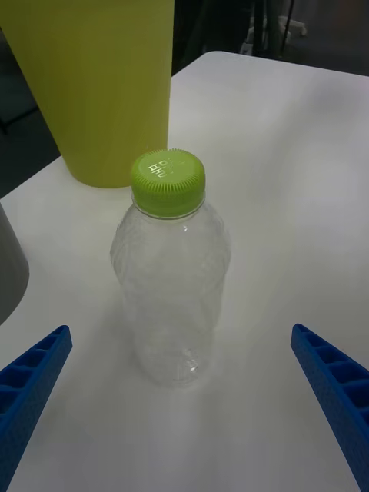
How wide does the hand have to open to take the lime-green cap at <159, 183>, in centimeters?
3.0
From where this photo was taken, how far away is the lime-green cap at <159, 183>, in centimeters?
11.7
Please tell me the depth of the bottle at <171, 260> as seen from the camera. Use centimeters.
13.8
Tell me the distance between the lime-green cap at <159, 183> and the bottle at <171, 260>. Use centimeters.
3.7
